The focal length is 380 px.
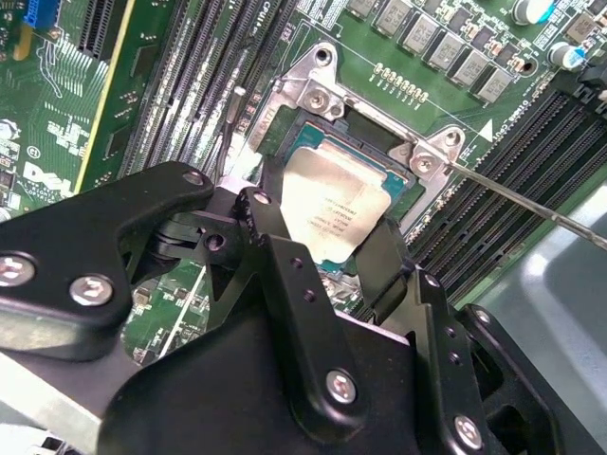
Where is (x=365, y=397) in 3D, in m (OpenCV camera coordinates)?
(0.011, 0.029, 0.063)

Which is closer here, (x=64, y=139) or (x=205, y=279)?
(x=64, y=139)

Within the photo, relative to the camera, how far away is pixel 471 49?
12.1 cm

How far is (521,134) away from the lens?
135mm

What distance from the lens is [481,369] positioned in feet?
0.34

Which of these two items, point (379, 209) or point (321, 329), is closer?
point (321, 329)

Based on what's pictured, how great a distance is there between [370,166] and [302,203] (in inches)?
1.18

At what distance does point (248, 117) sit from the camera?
139 mm

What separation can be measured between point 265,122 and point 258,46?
26mm

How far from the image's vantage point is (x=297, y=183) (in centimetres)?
14.4

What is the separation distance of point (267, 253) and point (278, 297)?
14mm

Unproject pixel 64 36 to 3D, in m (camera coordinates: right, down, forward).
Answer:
(-0.082, -0.065, 0.128)

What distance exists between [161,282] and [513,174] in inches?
6.43

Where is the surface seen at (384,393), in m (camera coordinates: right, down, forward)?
(0.016, 0.033, 0.074)

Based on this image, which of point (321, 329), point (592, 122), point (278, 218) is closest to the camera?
point (321, 329)

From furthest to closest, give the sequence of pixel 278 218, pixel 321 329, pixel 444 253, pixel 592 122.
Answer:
pixel 444 253 > pixel 592 122 > pixel 278 218 > pixel 321 329

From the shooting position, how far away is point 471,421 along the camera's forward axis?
7.1 cm

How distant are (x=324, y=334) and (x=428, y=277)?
2.29 inches

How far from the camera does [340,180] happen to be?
0.14 meters

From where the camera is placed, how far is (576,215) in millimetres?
155

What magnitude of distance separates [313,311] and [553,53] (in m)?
0.12

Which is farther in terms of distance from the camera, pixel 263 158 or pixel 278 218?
pixel 263 158

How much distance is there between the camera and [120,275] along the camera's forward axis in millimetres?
66
